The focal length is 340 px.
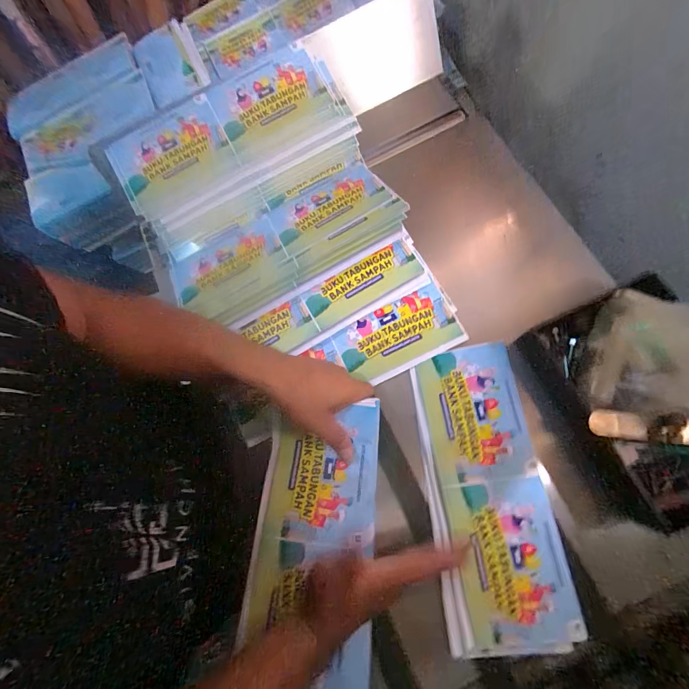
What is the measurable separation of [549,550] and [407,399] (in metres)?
0.212

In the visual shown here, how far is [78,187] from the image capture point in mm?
722

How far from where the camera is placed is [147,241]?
1.747ft

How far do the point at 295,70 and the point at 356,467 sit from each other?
536 mm

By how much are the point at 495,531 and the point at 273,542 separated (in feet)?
0.788

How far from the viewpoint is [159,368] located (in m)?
0.331

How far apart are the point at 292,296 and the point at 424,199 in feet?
1.283

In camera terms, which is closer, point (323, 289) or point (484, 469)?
point (484, 469)

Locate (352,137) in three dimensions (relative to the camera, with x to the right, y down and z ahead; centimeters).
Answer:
(1.1, -29.2, 47.4)

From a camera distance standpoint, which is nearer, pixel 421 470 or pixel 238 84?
pixel 421 470

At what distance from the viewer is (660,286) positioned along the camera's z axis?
0.360 m

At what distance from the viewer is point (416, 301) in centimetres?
43.6

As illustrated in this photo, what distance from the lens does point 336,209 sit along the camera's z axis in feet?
1.469

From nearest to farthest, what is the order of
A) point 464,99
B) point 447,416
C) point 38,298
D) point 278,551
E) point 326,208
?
point 38,298
point 278,551
point 447,416
point 326,208
point 464,99

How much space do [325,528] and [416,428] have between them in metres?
0.153

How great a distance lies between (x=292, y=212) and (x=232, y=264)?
0.111 metres

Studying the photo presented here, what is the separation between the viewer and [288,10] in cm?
71.0

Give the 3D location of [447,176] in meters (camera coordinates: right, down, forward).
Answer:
(0.186, -0.302, 0.606)

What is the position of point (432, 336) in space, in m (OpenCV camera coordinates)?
(0.111, -0.010, 0.425)

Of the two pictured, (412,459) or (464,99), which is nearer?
(412,459)

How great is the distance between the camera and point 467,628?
1.166 feet

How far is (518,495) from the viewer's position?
1.208ft

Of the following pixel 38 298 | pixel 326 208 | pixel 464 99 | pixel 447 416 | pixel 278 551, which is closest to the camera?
pixel 38 298
